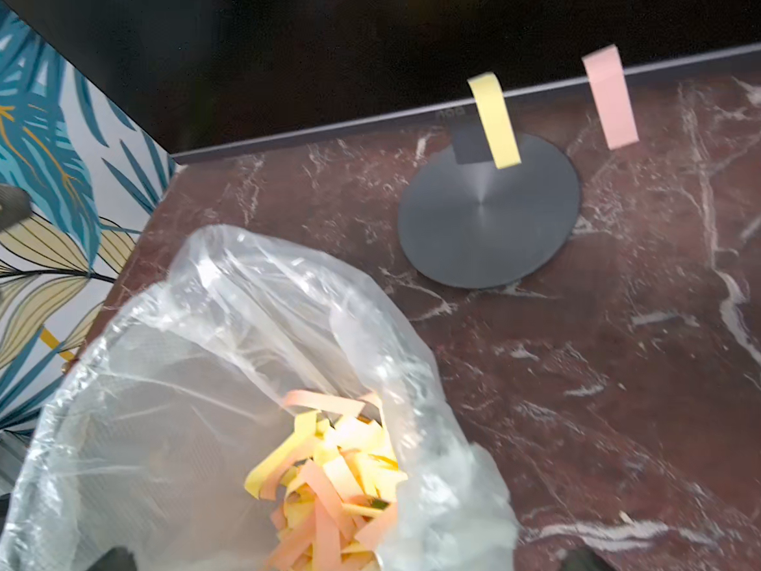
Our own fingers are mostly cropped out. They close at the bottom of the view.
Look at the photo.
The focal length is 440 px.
**Question:** lateral/vertical alignment correction for the pink sticky note near (605,70)
A. 172 millimetres right, 96 millimetres down B. 172 millimetres left, 96 millimetres up C. 172 millimetres right, 96 millimetres up D. 172 millimetres left, 96 millimetres down
**Answer:** C

**Question:** how far forward along the gripper's pointing direction is the pink sticky note near (605,70) relative to the finger tips
A. 272 millimetres B. 78 millimetres C. 146 millimetres
**Answer:** A

